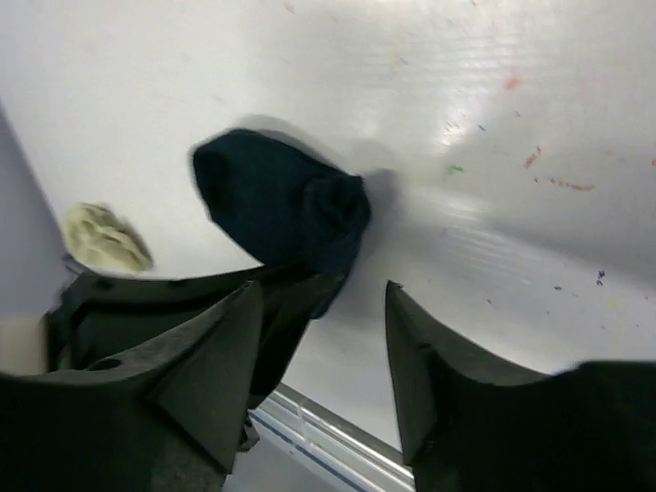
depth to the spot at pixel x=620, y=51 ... 0.12 meters
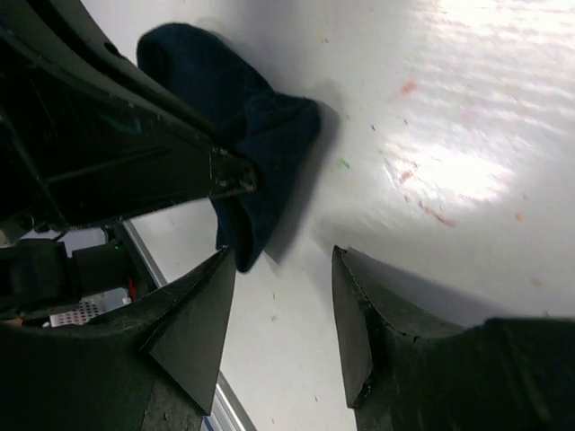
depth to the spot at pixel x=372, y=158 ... 0.13 meters
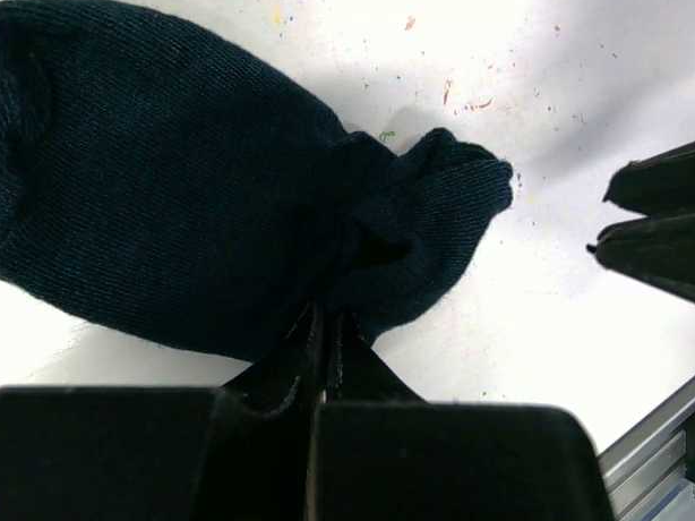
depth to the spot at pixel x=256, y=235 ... 0.13 meters
